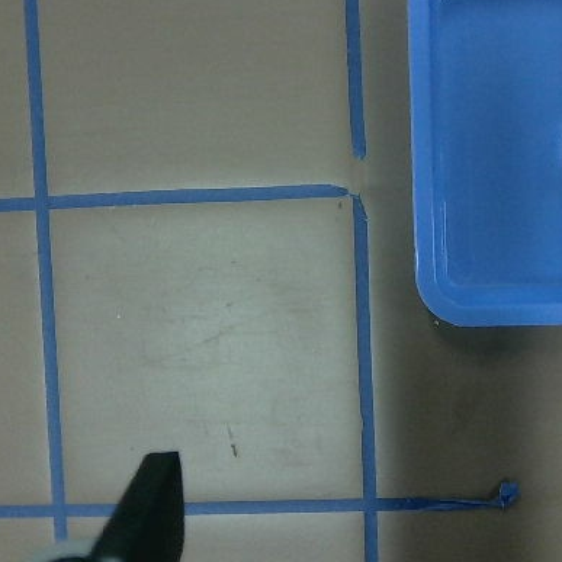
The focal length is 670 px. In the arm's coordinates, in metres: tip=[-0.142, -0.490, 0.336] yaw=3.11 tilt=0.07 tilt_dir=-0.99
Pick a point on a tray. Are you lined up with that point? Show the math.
Tray: pixel (540, 32)
Where the gripper would land: (375, 271)
Gap right in the image: about 0.121 m
Gap up in the image: about 0.175 m
Image right, in the arm's axes = (cos(yaw), sin(yaw)) = (cos(3.11), sin(3.11)) = (-1.000, 0.032)
Image up, in the arm's axes = (-sin(yaw), cos(yaw)) = (-0.032, -1.000)
Move = gap right * image right + gap up * image up = 0.121 * (-1.000, 0.032) + 0.175 * (-0.032, -1.000) = (-0.127, -0.171) m
New position = tip + move = (-0.142, -0.490) + (-0.127, -0.171) = (-0.269, -0.661) m
Distance to move = sqrt((-0.127)^2 + (-0.171)^2) = 0.213 m
Lined up (within 0.02 m)? 0.213 >= 0.02, so no
